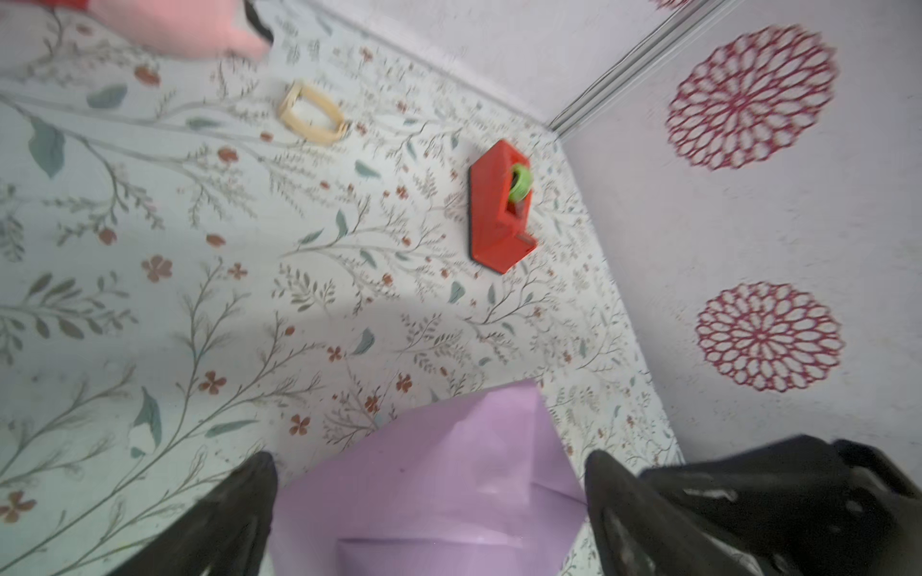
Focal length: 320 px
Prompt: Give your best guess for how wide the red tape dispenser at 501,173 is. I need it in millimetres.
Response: roughly 77 millimetres

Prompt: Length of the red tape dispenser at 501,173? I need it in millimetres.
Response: close to 163 millimetres

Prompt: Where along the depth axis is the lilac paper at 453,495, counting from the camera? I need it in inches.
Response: Around 5.3 inches.

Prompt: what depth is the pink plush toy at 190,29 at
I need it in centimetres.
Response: It's about 23.1 centimetres away.

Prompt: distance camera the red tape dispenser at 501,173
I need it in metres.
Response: It's about 0.409 metres away.

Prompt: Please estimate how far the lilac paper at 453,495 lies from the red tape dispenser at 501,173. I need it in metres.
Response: The distance is about 0.357 metres.

